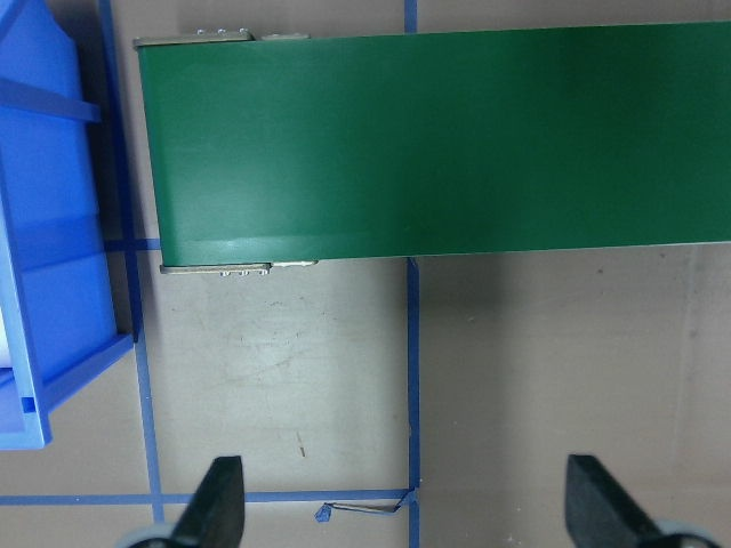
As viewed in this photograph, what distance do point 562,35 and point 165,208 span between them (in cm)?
29.7

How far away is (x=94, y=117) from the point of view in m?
0.410

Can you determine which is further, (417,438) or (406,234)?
(417,438)

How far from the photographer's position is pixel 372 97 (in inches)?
14.23

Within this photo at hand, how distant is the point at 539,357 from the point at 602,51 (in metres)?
0.249

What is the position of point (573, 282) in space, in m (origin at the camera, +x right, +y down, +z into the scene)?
(0.176, 0.005, 0.455)

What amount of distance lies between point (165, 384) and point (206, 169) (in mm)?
209

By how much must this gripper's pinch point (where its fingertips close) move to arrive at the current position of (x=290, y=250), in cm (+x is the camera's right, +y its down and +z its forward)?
(-6.8, -7.6, 21.9)

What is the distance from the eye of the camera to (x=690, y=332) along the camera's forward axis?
18.24 inches

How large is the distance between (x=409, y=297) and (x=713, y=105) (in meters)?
0.261

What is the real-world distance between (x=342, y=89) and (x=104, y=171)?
0.713ft

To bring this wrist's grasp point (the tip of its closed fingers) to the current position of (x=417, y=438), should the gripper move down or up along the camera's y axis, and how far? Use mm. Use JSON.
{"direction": "down", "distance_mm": 90}

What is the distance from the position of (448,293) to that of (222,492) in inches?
13.72

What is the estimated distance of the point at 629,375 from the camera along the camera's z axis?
0.470 metres

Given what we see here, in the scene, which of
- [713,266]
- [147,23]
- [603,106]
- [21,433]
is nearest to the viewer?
[21,433]

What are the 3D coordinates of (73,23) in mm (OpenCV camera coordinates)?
(-232, -199, 415)

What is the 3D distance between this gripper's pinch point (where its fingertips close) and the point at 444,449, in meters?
0.342

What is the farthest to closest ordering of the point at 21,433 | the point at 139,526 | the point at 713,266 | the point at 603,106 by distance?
the point at 139,526
the point at 713,266
the point at 603,106
the point at 21,433

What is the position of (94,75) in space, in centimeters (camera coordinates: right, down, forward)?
(-21.9, -16.0, 42.2)

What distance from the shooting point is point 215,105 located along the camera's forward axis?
361mm

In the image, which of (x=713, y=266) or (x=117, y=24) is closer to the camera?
(x=117, y=24)

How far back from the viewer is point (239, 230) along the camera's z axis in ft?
1.237

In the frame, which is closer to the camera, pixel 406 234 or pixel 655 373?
pixel 406 234

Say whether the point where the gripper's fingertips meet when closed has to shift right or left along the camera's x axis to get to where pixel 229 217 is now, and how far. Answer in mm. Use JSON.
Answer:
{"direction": "left", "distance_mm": 111}

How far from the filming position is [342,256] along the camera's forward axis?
1.245 ft

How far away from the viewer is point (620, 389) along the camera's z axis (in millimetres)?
472

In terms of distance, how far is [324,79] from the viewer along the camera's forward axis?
0.359 meters
